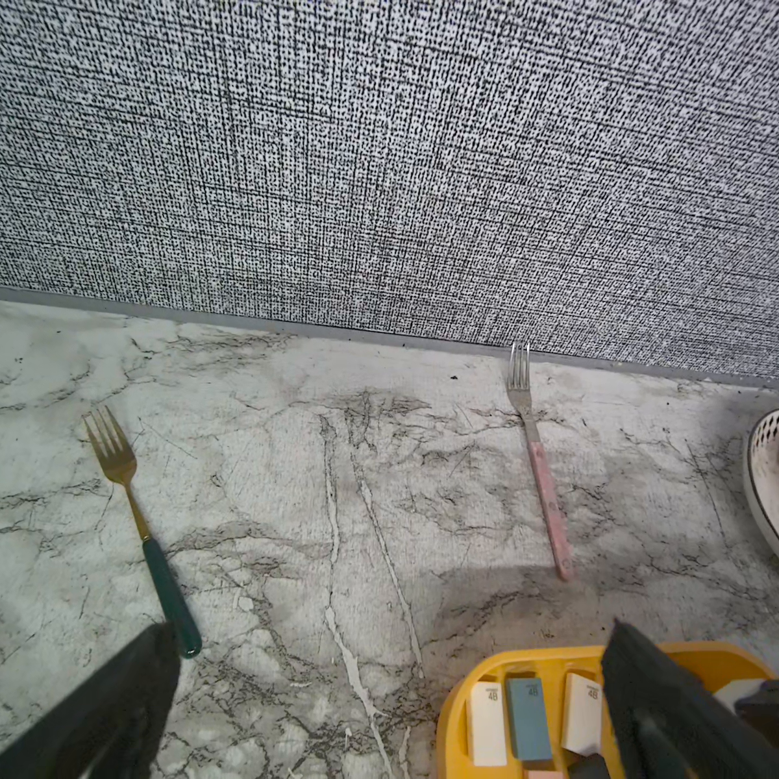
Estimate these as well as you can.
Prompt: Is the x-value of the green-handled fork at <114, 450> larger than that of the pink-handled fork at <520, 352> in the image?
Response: No

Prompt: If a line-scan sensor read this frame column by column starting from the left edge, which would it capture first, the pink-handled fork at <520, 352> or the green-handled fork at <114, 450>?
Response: The green-handled fork

